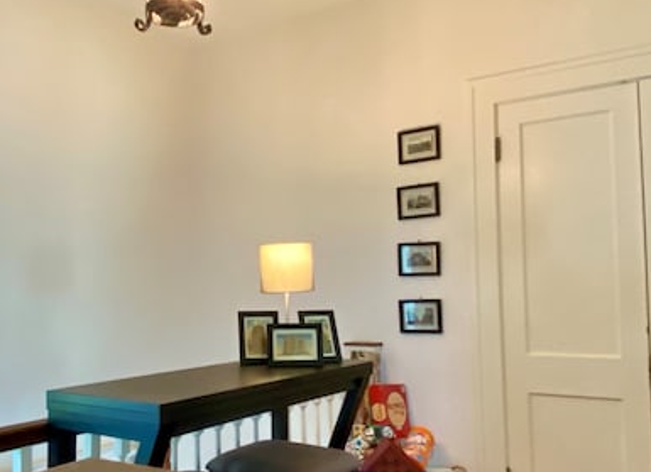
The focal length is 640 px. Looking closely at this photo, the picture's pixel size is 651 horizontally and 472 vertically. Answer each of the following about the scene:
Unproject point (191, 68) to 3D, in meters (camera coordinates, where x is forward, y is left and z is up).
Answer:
(4.37, 0.91, 1.12)

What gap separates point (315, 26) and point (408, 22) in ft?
1.96

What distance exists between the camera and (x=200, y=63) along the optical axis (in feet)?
14.3

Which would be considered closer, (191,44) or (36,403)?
(36,403)

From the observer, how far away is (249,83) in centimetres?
419

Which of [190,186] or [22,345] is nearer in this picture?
[22,345]

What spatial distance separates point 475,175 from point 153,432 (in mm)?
2312

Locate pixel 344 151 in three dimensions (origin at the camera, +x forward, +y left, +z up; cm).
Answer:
(380, -10, 48)

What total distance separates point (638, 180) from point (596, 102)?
1.34 ft

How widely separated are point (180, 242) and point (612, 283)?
8.27ft

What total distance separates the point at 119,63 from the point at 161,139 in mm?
526

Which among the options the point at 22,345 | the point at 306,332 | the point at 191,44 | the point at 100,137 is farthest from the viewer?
the point at 191,44

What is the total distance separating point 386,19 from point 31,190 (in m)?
2.13

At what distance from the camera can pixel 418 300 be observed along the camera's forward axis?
11.3ft

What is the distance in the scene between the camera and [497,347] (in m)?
3.26

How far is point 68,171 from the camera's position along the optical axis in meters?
3.44

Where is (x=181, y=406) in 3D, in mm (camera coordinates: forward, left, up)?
(1646, 382, -454)

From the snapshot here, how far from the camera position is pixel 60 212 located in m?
3.36

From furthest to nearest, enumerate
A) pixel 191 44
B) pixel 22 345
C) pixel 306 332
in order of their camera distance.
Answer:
pixel 191 44, pixel 22 345, pixel 306 332

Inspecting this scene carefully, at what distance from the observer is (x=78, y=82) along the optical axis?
3545 millimetres

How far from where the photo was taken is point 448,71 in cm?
352

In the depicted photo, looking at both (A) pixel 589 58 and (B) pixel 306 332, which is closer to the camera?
(B) pixel 306 332

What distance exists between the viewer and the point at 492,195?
3.35 meters
